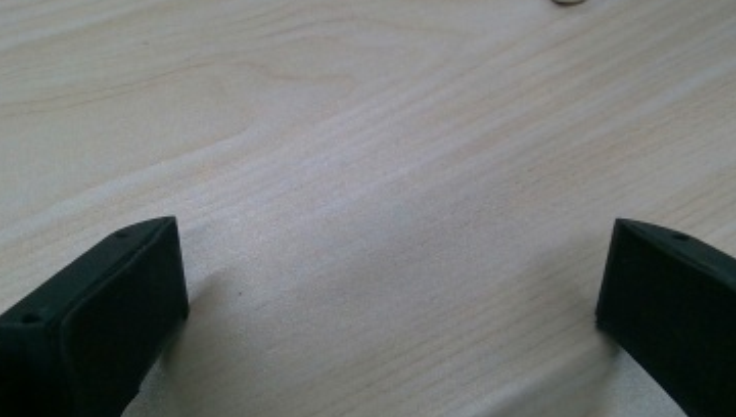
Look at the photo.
Operator: What's the distance from my viewpoint to the spot at column 352, row 90?
Options: 43 cm | 13 cm | 24 cm | 80 cm
Robot: 13 cm
Operator: Give me the difference in range between the spot at column 730, row 17 and the spot at column 530, row 323, the first being farther.
Options: 5 cm | 8 cm | 28 cm | 15 cm
Robot: 5 cm
Operator: Do you think the spot at column 575, row 371 or the spot at column 119, row 352 is closer to the camera?
Options: the spot at column 119, row 352 | the spot at column 575, row 371
Robot: the spot at column 119, row 352
Operator: How far is the spot at column 636, row 362 from me, looking through this camera?
Options: 6 cm | 9 cm | 13 cm
Robot: 9 cm
